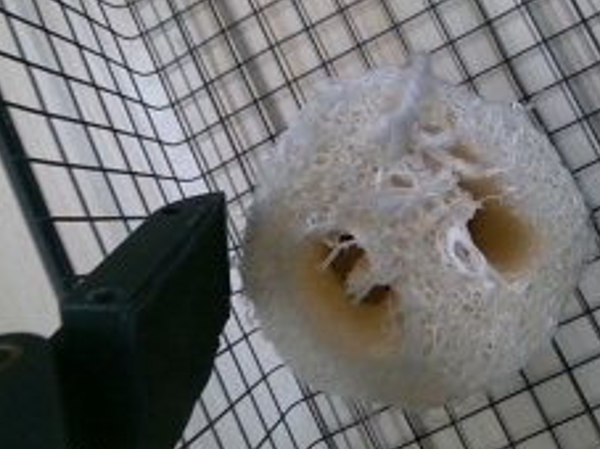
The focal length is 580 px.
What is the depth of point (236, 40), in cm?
19.1
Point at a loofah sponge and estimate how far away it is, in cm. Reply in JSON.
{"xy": [413, 252], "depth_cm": 9.2}
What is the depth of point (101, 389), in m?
0.065
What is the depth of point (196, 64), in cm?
19.1
